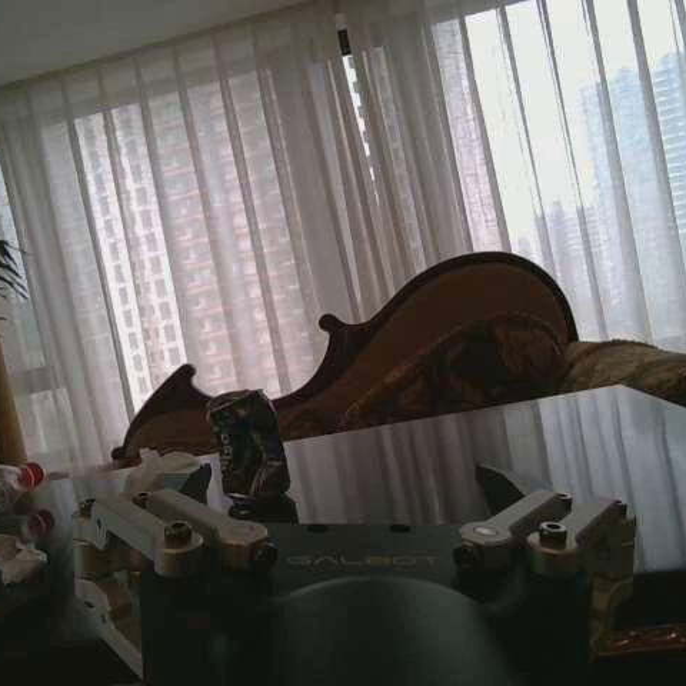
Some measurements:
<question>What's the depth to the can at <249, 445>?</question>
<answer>The depth is 49 centimetres.</answer>
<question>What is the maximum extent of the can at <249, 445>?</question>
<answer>It comes to about 9 centimetres.</answer>
